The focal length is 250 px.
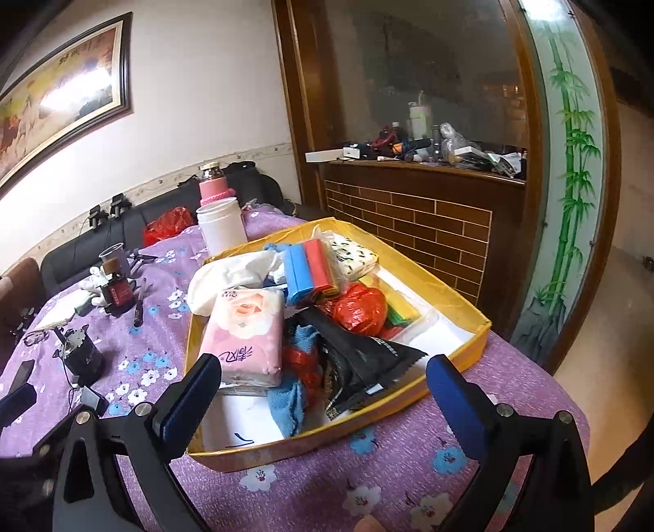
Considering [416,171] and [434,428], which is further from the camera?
[416,171]

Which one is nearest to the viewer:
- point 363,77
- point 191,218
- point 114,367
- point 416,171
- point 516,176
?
point 114,367

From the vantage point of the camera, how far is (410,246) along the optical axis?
94.6 cm

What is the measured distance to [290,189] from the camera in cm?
186.3

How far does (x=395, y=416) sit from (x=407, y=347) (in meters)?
0.053

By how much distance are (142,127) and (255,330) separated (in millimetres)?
1874

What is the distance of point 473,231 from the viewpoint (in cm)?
70.0

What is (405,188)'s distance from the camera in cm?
84.6

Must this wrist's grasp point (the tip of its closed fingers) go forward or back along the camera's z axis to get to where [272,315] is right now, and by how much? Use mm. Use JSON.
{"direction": "forward", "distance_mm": 50}

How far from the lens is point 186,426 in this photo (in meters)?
0.068

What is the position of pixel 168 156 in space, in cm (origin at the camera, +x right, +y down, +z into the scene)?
(-106.1, -87.1, 133.0)

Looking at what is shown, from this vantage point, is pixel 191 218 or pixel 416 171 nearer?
pixel 416 171

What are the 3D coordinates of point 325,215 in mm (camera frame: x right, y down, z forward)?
(14, -364, 1336)

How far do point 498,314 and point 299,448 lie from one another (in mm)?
885

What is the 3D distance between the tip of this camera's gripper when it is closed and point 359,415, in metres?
0.046

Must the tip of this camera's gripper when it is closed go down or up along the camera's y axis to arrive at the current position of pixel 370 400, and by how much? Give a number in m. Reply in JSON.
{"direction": "down", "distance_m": 0.039}

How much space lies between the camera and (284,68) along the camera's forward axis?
1223 mm

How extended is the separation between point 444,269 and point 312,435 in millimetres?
872

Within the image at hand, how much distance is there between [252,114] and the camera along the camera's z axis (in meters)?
1.515

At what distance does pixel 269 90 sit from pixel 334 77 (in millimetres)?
599

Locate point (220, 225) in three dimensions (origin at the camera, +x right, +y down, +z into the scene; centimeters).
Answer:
(-18.1, -10.1, 41.3)

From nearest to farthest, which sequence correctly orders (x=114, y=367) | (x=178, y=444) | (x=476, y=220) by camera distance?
(x=178, y=444) → (x=114, y=367) → (x=476, y=220)

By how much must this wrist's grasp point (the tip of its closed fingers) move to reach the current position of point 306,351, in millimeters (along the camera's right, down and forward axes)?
(-13, 14, 53)

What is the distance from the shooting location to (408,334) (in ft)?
0.700

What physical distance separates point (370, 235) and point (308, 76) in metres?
1.437

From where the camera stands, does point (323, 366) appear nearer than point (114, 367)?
Yes

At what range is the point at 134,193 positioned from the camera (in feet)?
4.232
